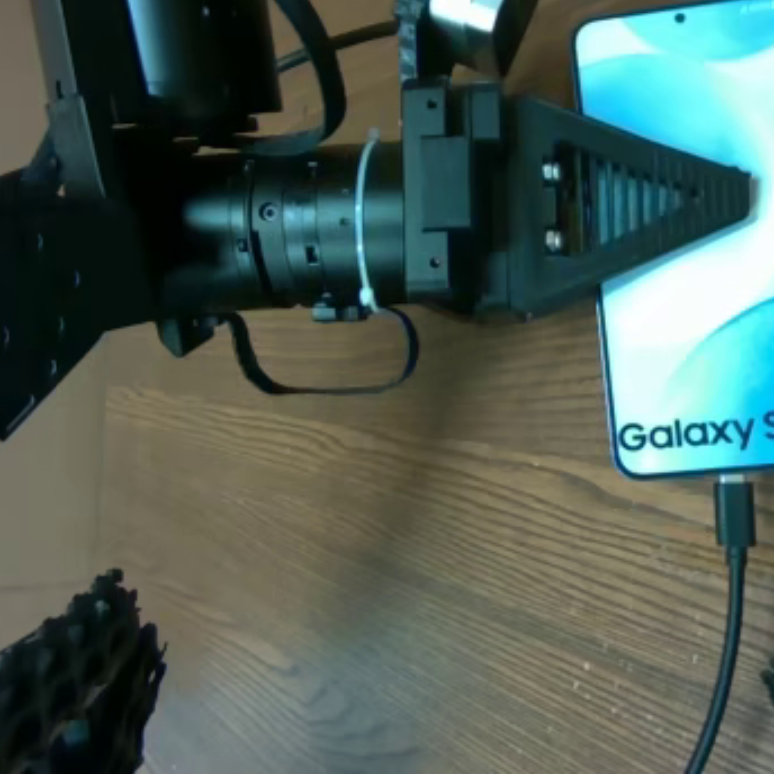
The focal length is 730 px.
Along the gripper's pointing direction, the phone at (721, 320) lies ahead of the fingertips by 15.7 cm.
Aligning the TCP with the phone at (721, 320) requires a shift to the right.
